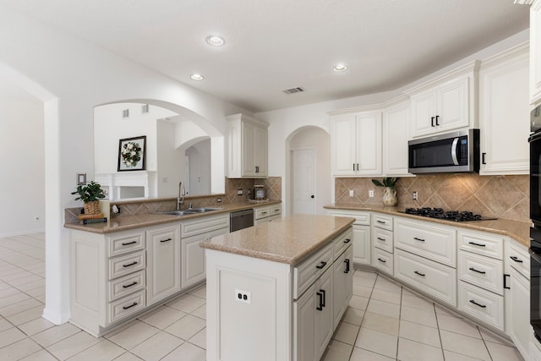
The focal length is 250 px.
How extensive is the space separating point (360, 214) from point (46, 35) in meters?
4.02

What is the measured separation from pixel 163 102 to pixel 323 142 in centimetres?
361

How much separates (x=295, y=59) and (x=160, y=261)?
2684mm

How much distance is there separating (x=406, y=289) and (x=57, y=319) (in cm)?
371

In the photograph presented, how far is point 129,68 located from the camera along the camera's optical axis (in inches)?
115

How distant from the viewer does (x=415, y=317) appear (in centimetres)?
247

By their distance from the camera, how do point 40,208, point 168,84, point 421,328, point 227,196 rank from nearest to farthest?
point 421,328, point 168,84, point 227,196, point 40,208

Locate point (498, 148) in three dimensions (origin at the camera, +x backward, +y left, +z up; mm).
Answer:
(-2352, -2115, 298)

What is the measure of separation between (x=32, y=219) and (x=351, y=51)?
768cm

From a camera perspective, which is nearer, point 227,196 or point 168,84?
point 168,84

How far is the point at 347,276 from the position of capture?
7.91 feet

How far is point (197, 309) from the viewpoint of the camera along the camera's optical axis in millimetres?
2656

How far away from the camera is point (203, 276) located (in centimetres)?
323

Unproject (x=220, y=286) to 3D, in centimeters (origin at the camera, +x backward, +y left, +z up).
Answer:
(-158, 31, -66)

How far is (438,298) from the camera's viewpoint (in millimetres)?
2611

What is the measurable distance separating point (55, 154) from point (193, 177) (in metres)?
5.93

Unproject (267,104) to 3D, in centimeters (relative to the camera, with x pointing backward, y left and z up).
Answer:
(-470, 5, 141)

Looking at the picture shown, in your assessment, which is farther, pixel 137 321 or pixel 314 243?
pixel 137 321

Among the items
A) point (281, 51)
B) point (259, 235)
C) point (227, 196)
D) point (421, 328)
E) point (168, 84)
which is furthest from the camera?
point (227, 196)

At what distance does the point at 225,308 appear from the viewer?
1.56m

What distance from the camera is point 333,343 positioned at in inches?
81.7

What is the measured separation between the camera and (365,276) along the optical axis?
3.53 metres

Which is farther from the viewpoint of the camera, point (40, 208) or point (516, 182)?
point (40, 208)
